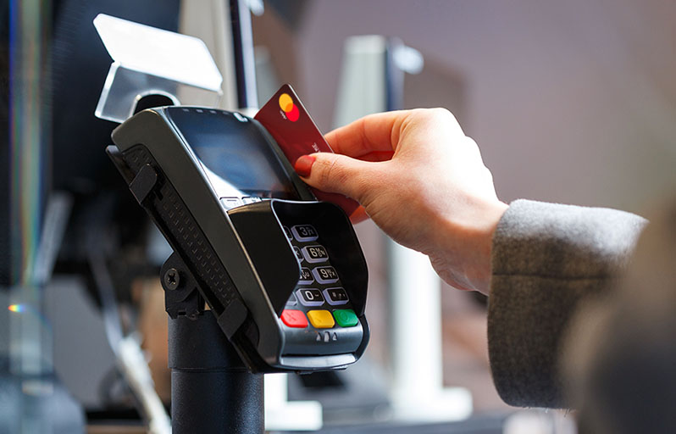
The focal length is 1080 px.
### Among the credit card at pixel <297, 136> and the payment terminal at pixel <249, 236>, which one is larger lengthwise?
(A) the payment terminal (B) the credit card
A

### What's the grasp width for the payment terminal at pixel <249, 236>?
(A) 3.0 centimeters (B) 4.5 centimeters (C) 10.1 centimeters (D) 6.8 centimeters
C

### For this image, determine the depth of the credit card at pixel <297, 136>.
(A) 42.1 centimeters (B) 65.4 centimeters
B

